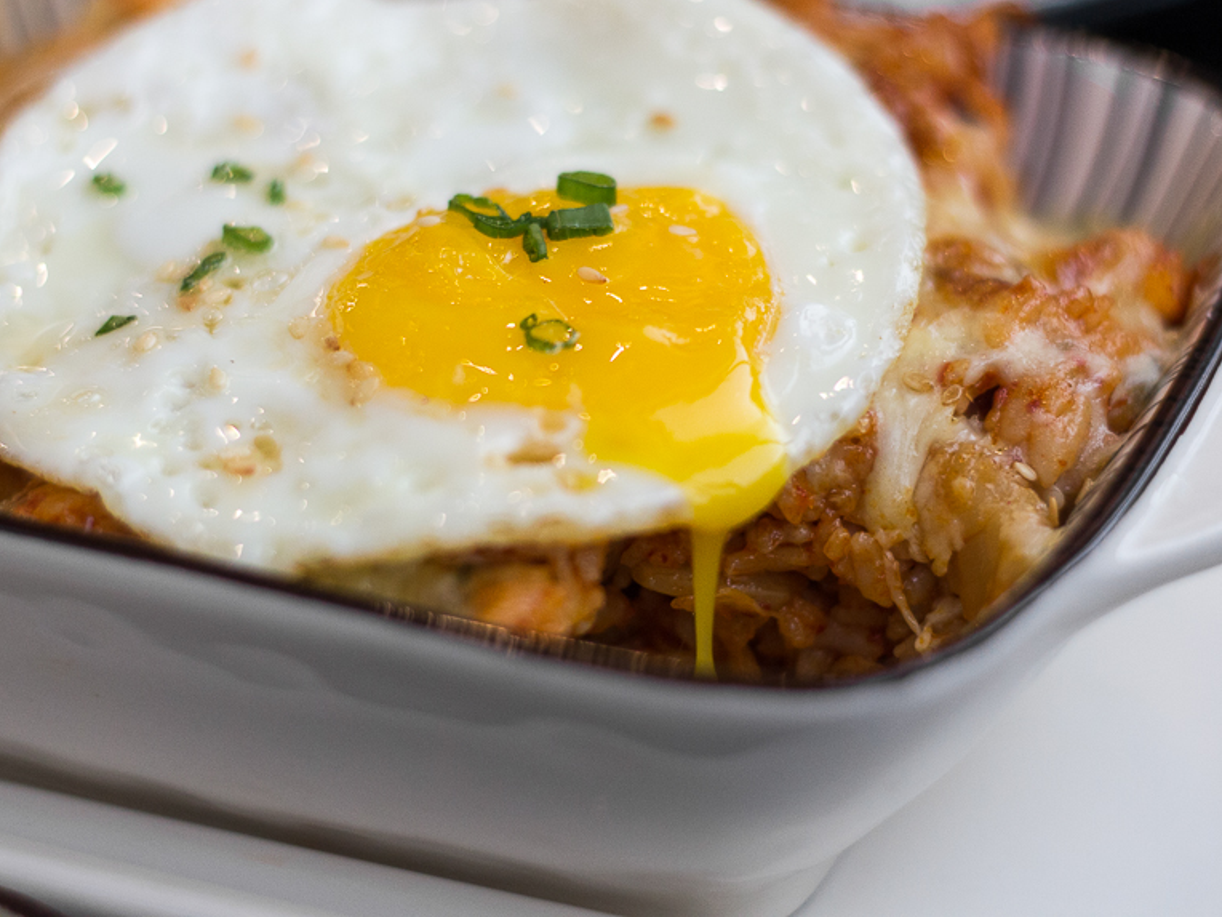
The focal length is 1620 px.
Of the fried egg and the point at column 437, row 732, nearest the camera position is the point at column 437, row 732.
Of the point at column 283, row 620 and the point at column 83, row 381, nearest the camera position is the point at column 283, row 620.
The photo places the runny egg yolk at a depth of 7 inches.
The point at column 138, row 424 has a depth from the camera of 7 inches.
